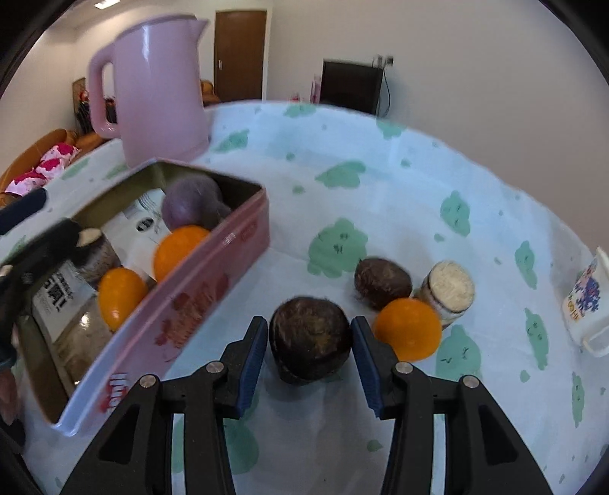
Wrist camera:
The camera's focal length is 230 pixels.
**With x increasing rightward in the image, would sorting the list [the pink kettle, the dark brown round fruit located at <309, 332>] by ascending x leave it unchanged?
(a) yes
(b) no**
(a) yes

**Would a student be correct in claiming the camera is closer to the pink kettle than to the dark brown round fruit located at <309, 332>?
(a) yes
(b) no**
(b) no

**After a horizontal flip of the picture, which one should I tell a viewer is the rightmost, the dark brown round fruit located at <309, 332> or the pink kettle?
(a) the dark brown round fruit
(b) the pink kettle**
(b) the pink kettle

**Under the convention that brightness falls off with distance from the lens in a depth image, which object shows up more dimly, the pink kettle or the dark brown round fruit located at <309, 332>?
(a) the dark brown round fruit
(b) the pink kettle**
(b) the pink kettle

